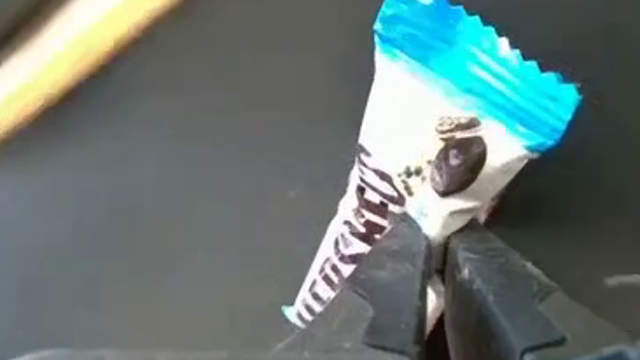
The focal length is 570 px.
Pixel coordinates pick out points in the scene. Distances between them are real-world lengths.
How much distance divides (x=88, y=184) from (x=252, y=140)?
0.188ft

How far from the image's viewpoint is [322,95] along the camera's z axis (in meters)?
0.125

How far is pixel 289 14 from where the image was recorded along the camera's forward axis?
0.405 feet

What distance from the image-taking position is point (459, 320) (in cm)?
8.4

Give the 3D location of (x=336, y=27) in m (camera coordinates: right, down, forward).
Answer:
(0.004, -0.033, 0.119)

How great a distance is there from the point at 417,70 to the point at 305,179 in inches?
1.92

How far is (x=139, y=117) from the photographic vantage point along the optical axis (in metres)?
0.151

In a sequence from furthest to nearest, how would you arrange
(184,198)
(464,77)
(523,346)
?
(184,198)
(464,77)
(523,346)

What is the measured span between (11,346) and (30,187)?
0.207 feet

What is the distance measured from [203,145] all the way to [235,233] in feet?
0.077

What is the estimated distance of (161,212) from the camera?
0.157 m

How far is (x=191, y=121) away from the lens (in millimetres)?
144

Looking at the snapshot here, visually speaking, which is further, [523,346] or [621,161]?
[621,161]

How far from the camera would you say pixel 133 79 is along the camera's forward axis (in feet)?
0.486

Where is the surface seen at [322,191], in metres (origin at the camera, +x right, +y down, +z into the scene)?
(0.001, 0.002, 0.132)

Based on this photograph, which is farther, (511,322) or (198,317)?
(198,317)

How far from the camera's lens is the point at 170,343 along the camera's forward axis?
0.170m

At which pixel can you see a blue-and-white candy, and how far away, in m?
(436, 142), 0.094 m
